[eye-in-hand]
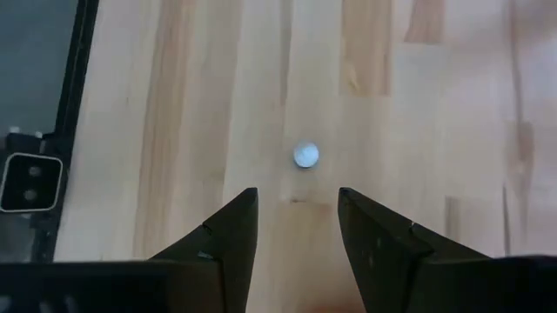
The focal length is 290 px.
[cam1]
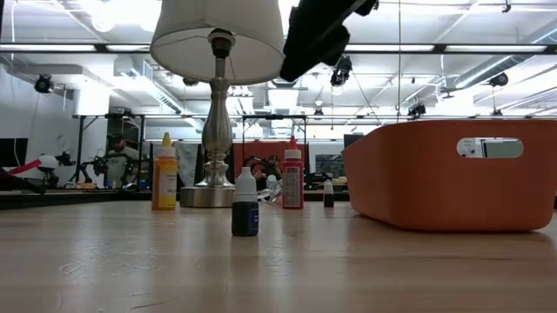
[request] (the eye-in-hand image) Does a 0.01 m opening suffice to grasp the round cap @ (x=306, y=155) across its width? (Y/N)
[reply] N
